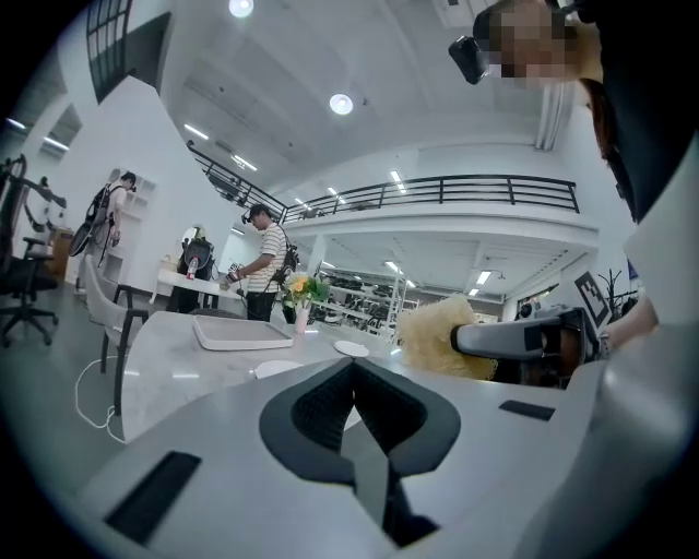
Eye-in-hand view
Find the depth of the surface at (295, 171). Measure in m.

About 5.234 m

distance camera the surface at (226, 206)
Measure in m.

About 2.924 m

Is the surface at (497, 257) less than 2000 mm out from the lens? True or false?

False

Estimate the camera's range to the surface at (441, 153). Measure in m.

About 3.034 m

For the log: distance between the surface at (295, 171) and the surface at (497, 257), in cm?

About 672.2 cm

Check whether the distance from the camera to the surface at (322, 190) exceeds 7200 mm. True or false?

False

